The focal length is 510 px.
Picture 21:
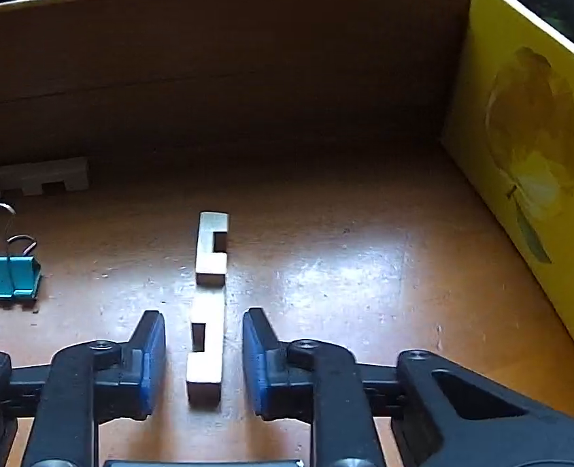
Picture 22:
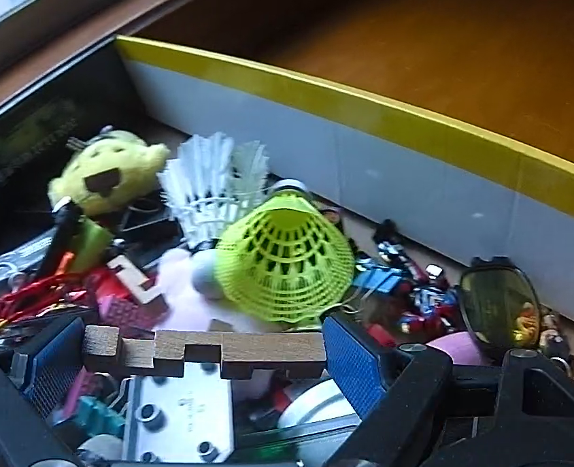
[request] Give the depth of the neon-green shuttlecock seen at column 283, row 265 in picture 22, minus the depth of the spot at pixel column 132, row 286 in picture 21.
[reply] 0.055 m
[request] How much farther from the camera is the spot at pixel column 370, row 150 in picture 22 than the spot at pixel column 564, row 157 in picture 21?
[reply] 0.106 m
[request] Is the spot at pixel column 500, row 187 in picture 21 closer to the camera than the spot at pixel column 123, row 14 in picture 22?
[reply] yes
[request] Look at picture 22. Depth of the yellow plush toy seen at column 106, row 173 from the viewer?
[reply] about 0.346 m
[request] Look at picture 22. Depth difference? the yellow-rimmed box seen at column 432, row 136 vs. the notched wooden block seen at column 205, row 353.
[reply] about 0.100 m
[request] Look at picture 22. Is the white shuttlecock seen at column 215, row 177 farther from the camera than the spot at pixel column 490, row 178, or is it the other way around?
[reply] the white shuttlecock seen at column 215, row 177
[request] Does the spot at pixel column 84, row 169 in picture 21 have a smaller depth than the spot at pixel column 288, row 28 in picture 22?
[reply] yes
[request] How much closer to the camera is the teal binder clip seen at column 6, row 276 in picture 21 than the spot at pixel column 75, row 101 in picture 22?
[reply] 0.235 m
